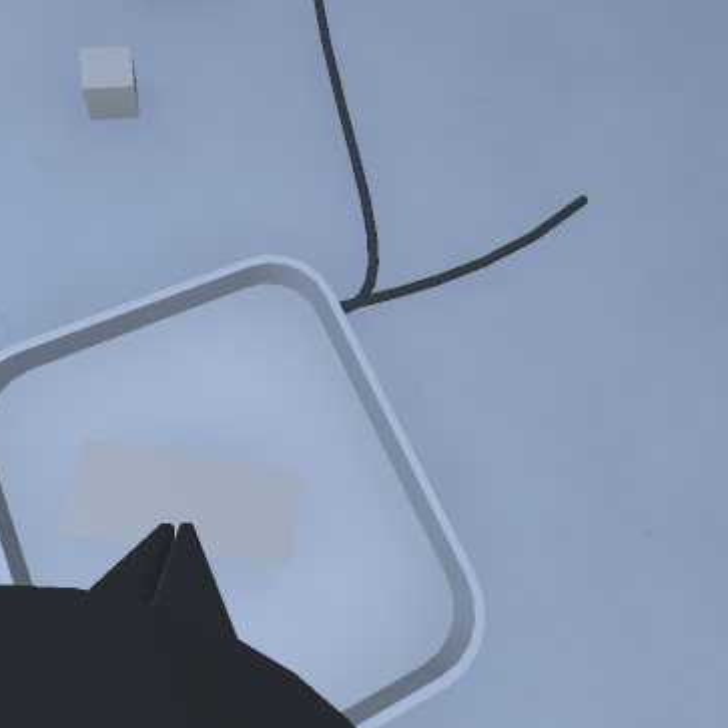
From this vantage point, how far off is the spot at (169, 199)?
11.0 inches

Not the pixel distance, the real one: how far is the tray near (253, 402) from the spot at (167, 357)?
1.6 inches

Depth reading at the tray near (253, 402)?
10.2 inches

So is the spot at (103, 424) further from the camera than 20 inches, would you say? True or false?
false

